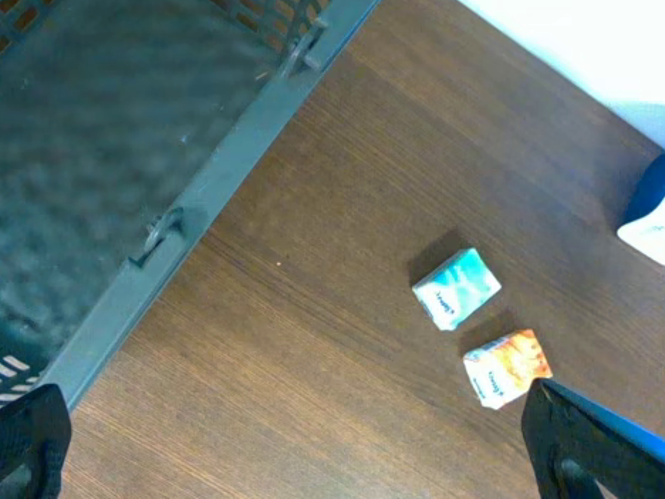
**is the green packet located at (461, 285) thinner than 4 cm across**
Nope.

